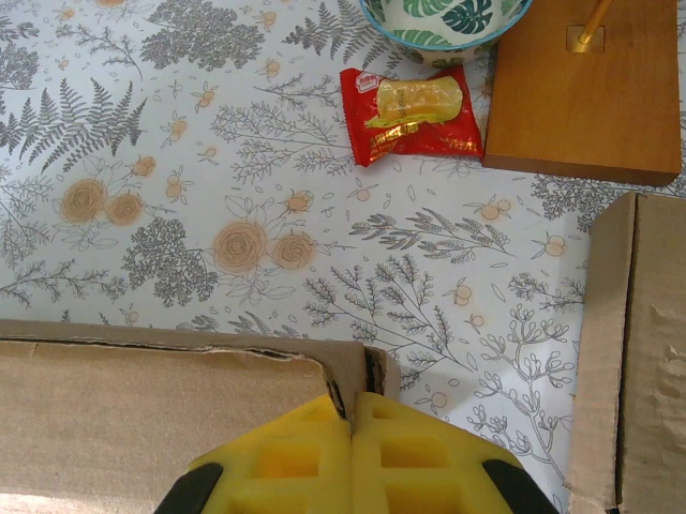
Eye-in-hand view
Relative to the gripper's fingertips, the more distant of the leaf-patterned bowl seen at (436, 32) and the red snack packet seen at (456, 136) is the leaf-patterned bowl.
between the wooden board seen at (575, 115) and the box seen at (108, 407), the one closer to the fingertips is the box.
